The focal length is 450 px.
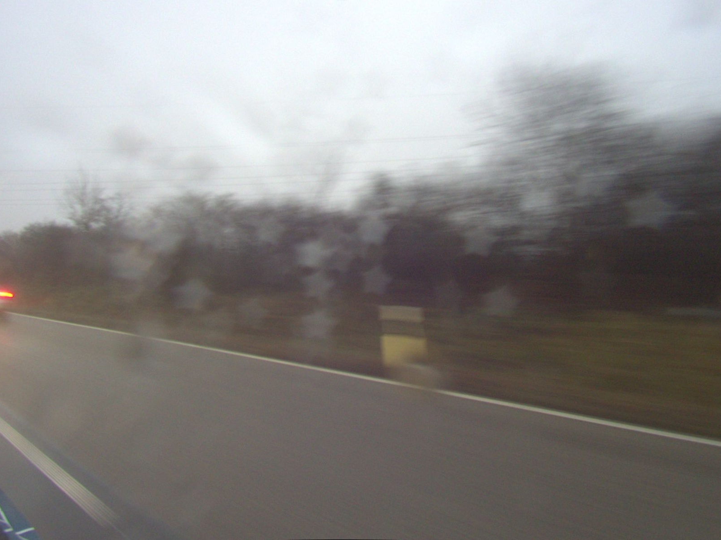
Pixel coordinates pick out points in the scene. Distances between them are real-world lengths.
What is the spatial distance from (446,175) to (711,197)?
20.3ft

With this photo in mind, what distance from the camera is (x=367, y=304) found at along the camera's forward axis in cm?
1155

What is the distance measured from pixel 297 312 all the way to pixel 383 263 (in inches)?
110

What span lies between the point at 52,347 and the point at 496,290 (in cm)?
977

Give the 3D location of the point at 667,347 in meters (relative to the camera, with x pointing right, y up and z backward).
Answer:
(4.74, -1.16, -7.13)

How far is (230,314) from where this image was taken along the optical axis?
1435cm

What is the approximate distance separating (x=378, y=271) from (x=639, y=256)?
232 inches

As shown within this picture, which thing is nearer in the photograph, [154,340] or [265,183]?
[154,340]

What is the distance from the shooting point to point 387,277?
1217 centimetres

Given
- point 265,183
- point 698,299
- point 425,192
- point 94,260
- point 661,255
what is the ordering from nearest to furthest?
1. point 698,299
2. point 661,255
3. point 425,192
4. point 265,183
5. point 94,260

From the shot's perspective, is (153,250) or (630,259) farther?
(153,250)

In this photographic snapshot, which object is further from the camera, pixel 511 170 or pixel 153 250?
pixel 153 250

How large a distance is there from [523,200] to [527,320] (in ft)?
10.0

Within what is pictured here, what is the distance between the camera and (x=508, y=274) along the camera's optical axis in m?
10.2

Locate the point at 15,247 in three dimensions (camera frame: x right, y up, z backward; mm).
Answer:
(-32377, 2029, -41137)

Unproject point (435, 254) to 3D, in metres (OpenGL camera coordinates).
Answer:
(1.93, 0.38, -11.61)

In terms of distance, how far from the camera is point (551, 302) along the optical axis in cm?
904

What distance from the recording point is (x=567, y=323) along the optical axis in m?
8.28

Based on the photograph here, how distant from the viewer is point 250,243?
55.5 feet

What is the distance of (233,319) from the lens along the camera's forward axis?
13.8m

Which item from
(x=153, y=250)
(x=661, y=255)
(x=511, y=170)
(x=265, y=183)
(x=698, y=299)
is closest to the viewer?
(x=698, y=299)

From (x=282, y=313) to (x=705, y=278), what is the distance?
31.5 feet

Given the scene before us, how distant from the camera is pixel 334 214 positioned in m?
14.3
